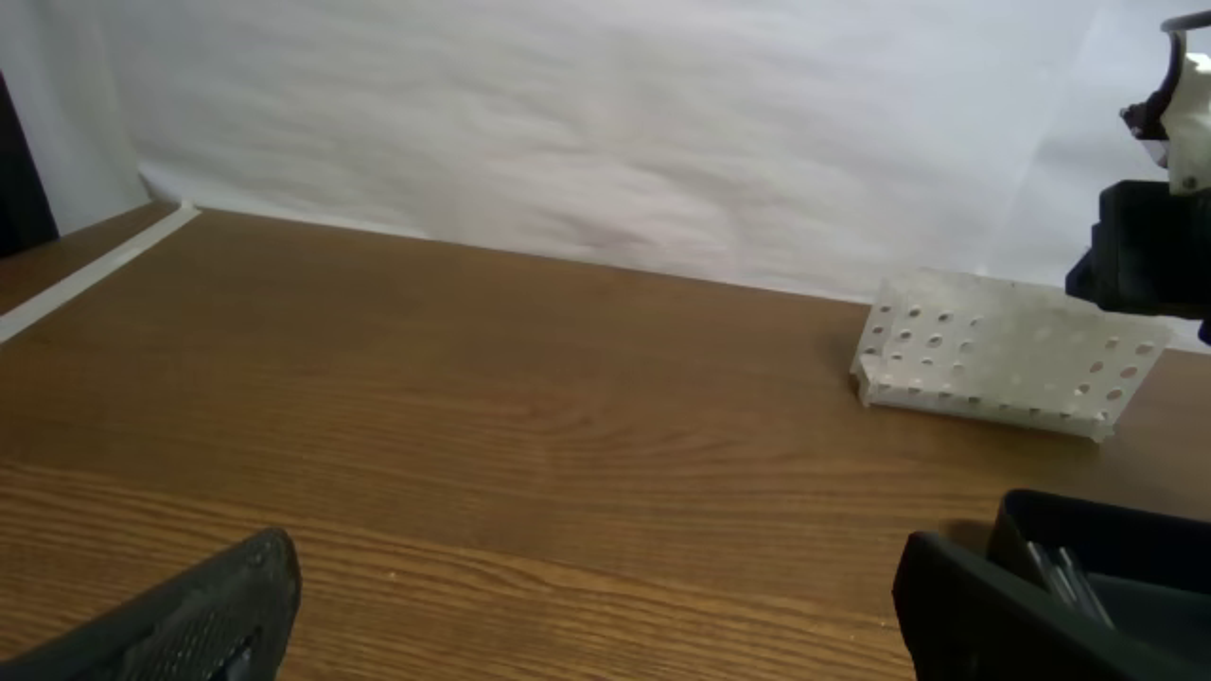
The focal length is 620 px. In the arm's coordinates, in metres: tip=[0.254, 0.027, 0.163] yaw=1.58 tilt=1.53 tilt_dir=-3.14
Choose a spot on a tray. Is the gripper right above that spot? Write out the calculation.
Tray: at (1117, 530)
Spot straight below the gripper: below the image
Gap right in the image ~ 0.282 m
Gap up in the image ~ 0.183 m
Image right, in the arm's axes = (cos(yaw), sin(yaw)) = (cos(1.58), sin(1.58)) = (-0.009, 1.000)
Image up, in the arm's axes = (-sin(yaw), cos(yaw)) = (-1.000, -0.009)
Move = gap right * image right + gap up * image up = 0.282 * (-0.009, 1.000) + 0.183 * (-1.000, -0.009) = (-0.186, 0.280) m
Goal = tip + move = (0.254, 0.027) + (-0.186, 0.280) = (0.068, 0.307) m
Length of the move = sqrt((-0.186)**2 + 0.280**2) = 0.336 m
Lined up (within 0.02 m)? 0.336 >= 0.02, so no
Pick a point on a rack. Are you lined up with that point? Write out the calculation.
Rack: at (1001, 350)
Spot straight below the gripper: below the image
Gap right in the image ~ 0.282 m
Gap up in the image ~ 0.324 m
Image right, in the arm's axes = (cos(yaw), sin(yaw)) = (cos(1.58), sin(1.58)) = (-0.009, 1.000)
Image up, in the arm's axes = (-sin(yaw), cos(yaw)) = (-1.000, -0.009)
Move = gap right * image right + gap up * image up = 0.282 * (-0.009, 1.000) + 0.324 * (-1.000, -0.009) = (-0.327, 0.279) m
Goal = tip + move = (0.254, 0.027) + (-0.327, 0.279) = (-0.073, 0.306) m
Length of the move = sqrt((-0.327)**2 + 0.279**2) = 0.430 m
Lined up (within 0.02 m)? 0.430 >= 0.02, so no
